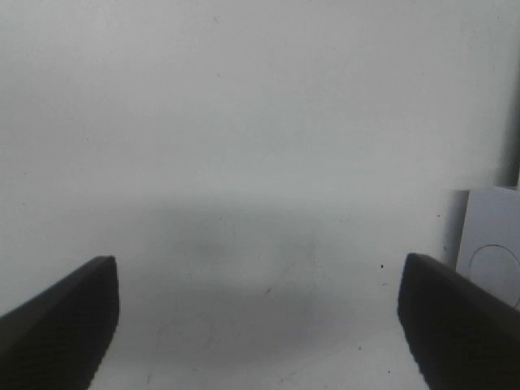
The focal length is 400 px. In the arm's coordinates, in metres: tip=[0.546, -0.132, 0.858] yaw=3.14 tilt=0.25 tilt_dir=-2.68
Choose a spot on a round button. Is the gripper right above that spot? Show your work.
Round button: pixel (493, 266)
Where the gripper would land: (211, 188)
Error right in the image ≈ 0.151 m
Error up in the image ≈ -0.041 m
Image right, in the arm's axes = (cos(yaw), sin(yaw)) = (cos(3.14), sin(3.14)) = (-1.000, 0.002)
Image up, in the arm's axes = (-sin(yaw), cos(yaw)) = (-0.002, -1.000)
Move = error right · image right + error up · image up = 0.151 · (-1.000, 0.002) + (-0.041) · (-0.002, -1.000) = (-0.151, 0.041) m
New position = tip + move = (0.546, -0.132) + (-0.151, 0.041) = (0.395, -0.091) m
Distance to move = √((-0.151)² + 0.041²) = 0.156 m
Lined up (within 0.02 m)? 0.156 ≥ 0.02, so no
